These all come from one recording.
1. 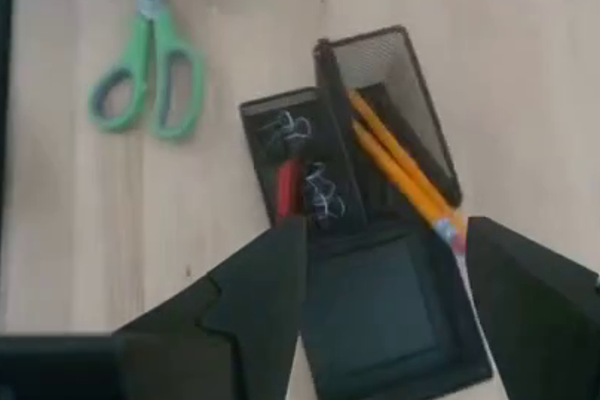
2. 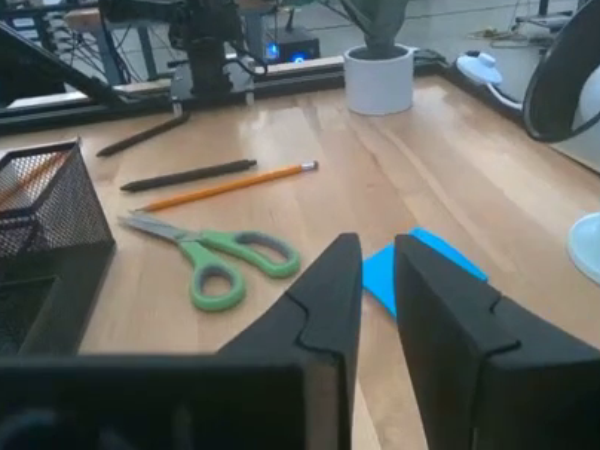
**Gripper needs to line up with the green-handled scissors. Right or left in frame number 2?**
left

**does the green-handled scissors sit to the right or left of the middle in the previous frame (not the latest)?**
left

